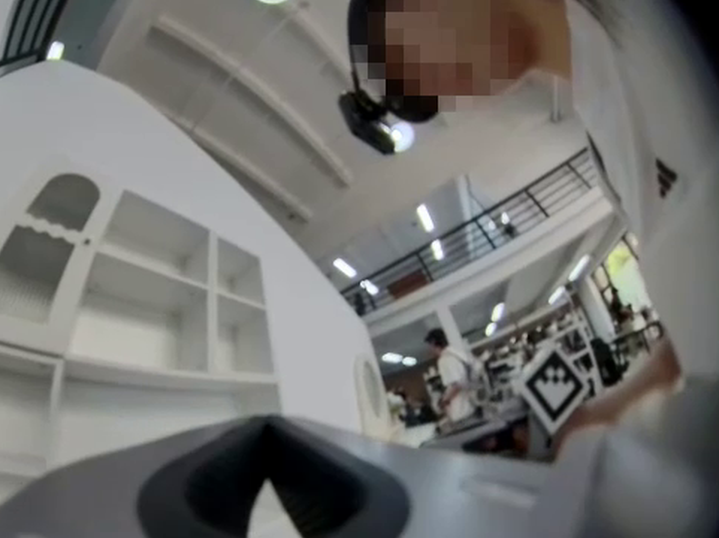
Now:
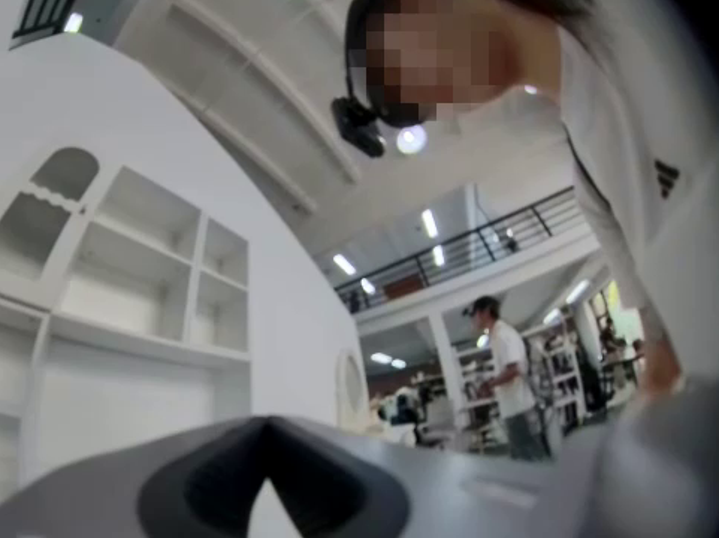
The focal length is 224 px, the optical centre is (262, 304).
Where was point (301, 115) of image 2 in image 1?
[288, 125]
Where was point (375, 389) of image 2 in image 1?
[389, 389]
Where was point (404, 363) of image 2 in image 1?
[414, 360]
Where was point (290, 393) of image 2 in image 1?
[315, 408]
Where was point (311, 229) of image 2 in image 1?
[309, 236]
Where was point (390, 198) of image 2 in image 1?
[384, 197]
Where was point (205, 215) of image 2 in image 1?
[214, 235]
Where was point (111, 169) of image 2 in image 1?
[112, 194]
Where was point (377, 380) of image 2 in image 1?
[390, 380]
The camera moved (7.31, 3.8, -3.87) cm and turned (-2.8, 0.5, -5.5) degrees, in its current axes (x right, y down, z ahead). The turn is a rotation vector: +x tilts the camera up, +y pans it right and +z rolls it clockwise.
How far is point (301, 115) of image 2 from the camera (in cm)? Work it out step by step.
In image 1: (288, 125)
Lens distortion: too large to triangulate
Depth by eye ≈ 392.9 cm
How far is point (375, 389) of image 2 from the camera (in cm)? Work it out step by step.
In image 1: (389, 389)
Lens distortion: too large to triangulate
Depth by eye ≈ 649.2 cm
